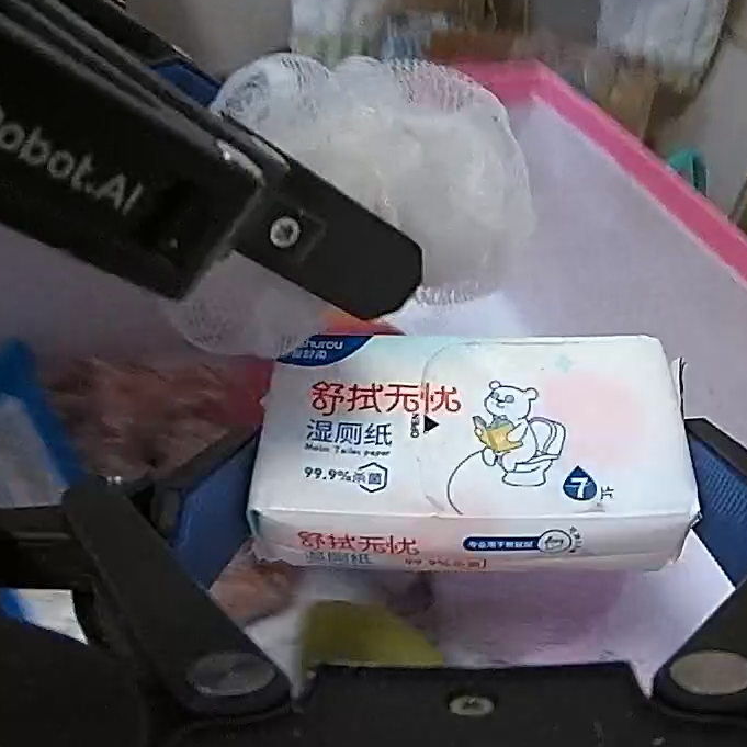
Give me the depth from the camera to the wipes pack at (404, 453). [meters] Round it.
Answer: 0.13
